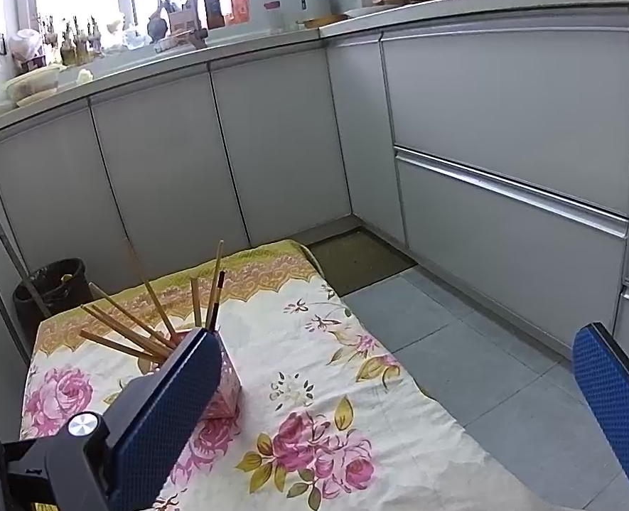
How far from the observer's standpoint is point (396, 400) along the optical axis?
1.646 ft

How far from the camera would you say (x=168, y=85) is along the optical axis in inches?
48.57

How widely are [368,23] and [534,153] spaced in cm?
59.2

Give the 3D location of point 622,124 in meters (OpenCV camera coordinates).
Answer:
(0.437, -0.183, 0.492)

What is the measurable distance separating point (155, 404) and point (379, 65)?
114.7 cm

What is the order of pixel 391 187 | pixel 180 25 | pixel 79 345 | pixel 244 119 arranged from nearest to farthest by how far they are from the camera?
pixel 79 345
pixel 391 187
pixel 244 119
pixel 180 25

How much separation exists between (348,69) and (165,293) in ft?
2.817

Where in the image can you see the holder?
[229,384]

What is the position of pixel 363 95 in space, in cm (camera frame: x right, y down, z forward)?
(13.6, -46.9, 122.4)

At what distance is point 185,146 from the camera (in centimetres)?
132.5

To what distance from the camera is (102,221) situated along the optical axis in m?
1.306

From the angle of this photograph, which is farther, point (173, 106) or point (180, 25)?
point (180, 25)

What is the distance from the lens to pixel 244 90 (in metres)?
1.327

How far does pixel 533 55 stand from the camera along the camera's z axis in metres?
0.602

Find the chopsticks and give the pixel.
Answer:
(163, 317)

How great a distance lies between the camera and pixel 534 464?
65.8cm

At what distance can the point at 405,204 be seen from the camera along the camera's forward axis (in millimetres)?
1227

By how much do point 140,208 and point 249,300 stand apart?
2.455 feet

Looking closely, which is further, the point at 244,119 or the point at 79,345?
the point at 244,119
